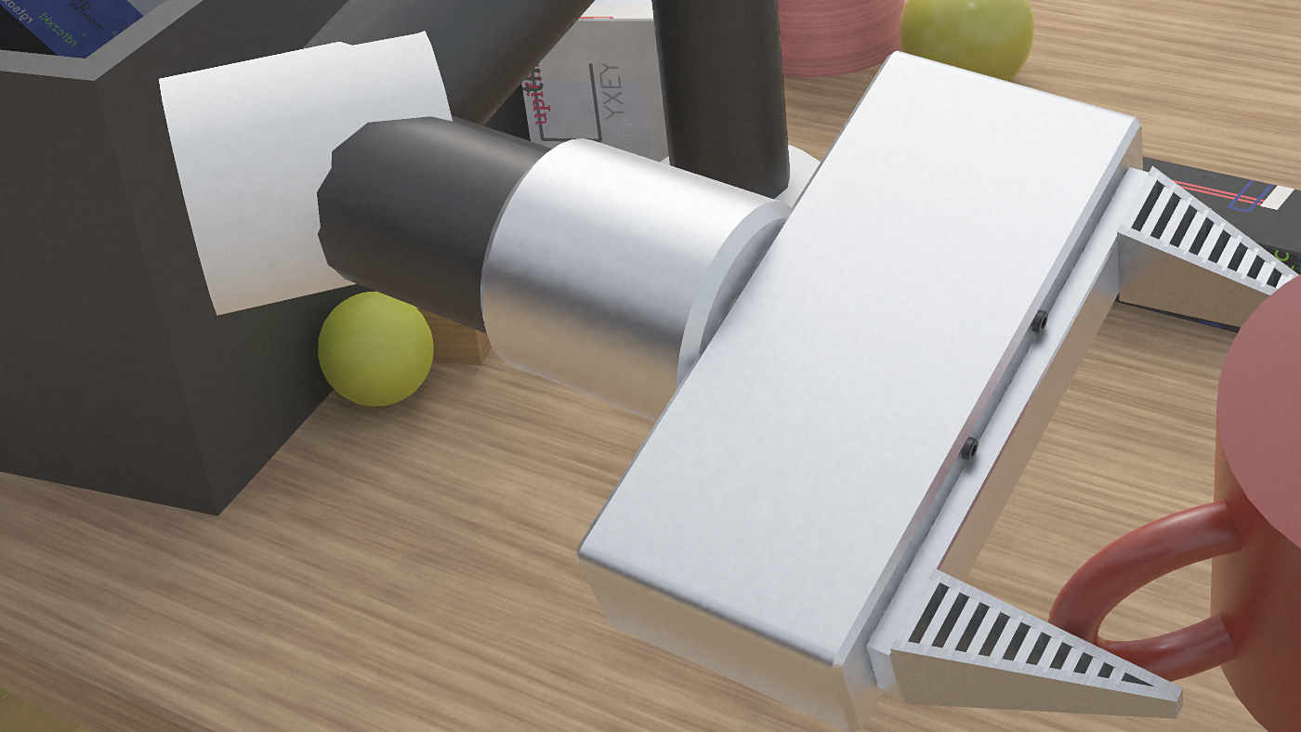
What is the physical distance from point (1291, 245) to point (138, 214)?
39.5cm

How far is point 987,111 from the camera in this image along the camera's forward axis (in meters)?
0.45

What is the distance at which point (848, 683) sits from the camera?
1.288ft

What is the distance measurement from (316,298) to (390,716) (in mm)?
193

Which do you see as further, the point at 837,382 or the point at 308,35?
the point at 308,35

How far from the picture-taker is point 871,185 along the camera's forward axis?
1.464ft

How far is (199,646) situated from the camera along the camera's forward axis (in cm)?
64.9

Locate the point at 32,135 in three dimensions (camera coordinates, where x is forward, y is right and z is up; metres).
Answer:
(0.636, -0.196, 0.073)

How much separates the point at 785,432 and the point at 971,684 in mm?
64

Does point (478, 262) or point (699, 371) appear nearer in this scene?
point (699, 371)

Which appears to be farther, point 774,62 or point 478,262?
point 774,62

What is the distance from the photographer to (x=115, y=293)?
66.2cm

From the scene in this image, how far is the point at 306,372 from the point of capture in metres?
0.75

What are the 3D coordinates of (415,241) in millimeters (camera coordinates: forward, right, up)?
(469, -55, 29)

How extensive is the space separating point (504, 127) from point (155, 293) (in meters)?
0.24

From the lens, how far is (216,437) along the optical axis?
0.70 meters

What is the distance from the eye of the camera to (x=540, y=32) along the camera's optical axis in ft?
1.71
